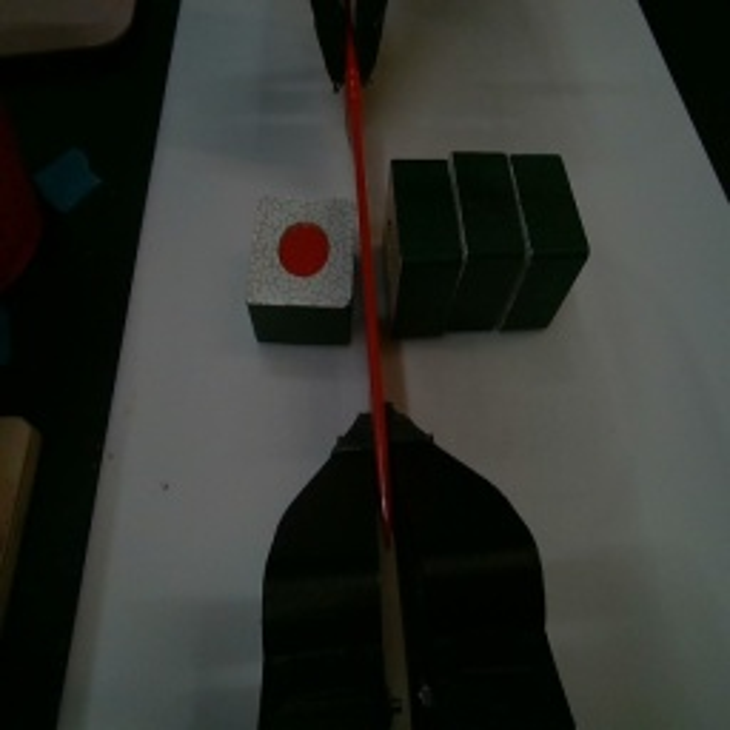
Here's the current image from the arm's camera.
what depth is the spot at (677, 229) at About 7.8 inches.
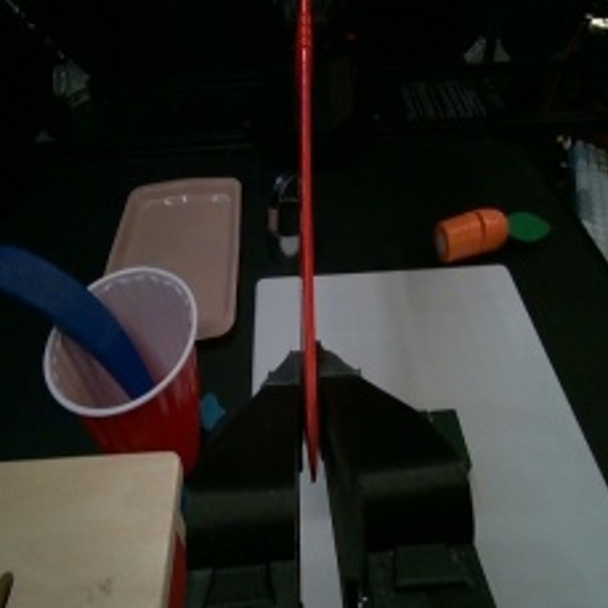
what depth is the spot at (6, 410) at About 15.3 inches.
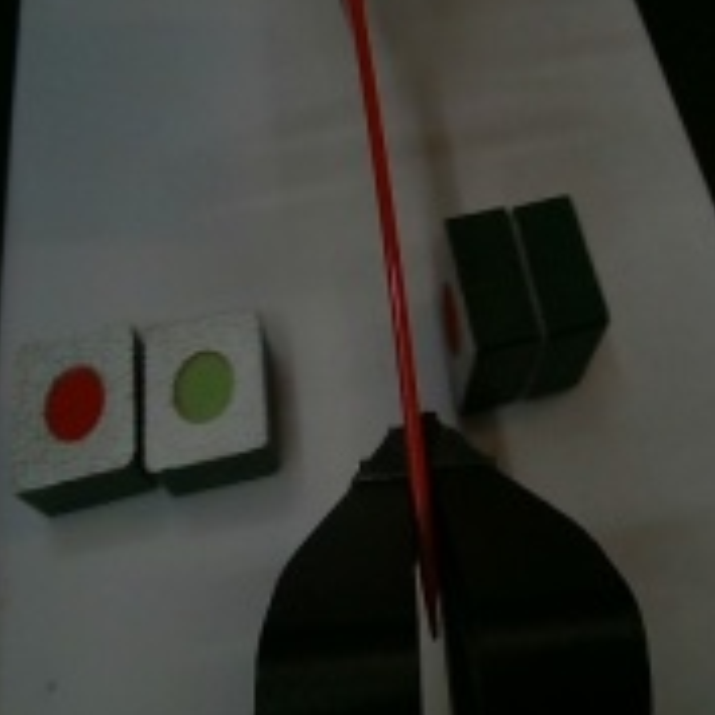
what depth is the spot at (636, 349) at About 8.6 inches.
